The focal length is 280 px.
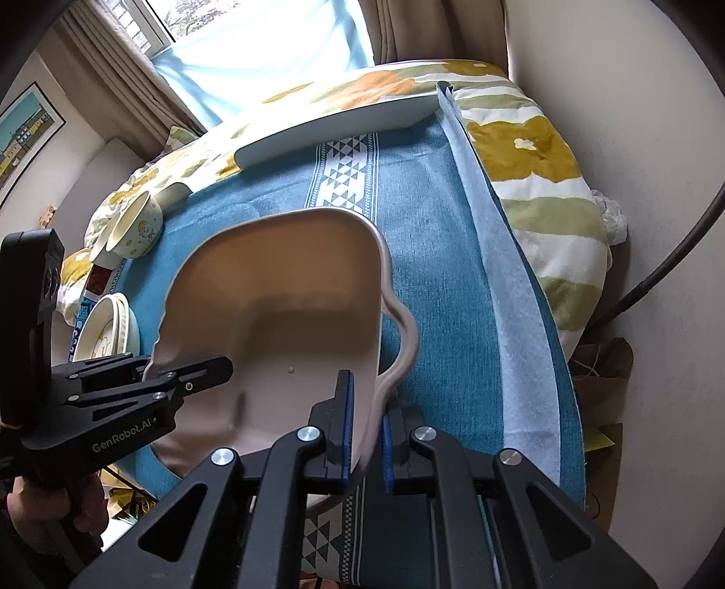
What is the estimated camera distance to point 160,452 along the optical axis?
0.345 feet

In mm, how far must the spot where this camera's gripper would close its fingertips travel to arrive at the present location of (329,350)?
45

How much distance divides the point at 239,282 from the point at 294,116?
0.85 m

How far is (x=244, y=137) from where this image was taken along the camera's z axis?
0.81 metres

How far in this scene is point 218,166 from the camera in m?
0.74

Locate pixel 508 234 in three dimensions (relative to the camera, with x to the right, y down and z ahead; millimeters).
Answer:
(72, -37, 122)

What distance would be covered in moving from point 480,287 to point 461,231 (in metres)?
0.04

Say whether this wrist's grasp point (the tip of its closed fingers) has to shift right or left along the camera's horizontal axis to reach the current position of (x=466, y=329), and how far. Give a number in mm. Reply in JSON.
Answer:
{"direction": "right", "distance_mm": 58}

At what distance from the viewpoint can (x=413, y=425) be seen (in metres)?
0.08

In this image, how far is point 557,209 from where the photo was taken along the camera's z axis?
343mm

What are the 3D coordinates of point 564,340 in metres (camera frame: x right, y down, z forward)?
(0.312, 0.047, 0.350)

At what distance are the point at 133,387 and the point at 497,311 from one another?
197mm

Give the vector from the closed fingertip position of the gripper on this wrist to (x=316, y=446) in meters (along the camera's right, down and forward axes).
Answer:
(-0.015, 0.003, -0.058)

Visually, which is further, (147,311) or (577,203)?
(577,203)

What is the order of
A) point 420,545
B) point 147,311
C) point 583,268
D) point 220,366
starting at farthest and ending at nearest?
point 583,268 → point 147,311 → point 220,366 → point 420,545

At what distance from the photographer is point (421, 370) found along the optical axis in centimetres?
15.2

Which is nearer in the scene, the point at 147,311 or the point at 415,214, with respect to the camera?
the point at 415,214

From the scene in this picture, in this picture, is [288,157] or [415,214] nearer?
[415,214]

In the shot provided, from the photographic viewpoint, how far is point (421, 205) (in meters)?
0.20

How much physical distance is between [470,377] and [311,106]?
3.178ft

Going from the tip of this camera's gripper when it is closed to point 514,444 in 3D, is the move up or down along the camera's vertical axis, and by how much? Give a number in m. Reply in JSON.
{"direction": "down", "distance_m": 0.034}

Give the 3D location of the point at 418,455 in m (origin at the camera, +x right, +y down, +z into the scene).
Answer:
(0.015, 0.042, 0.071)

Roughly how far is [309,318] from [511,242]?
0.419 feet

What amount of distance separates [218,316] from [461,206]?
193 mm

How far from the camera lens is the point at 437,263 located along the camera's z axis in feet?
0.58

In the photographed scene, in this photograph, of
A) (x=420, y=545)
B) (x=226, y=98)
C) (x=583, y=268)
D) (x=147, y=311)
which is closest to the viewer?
(x=420, y=545)

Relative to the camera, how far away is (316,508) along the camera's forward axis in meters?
0.08
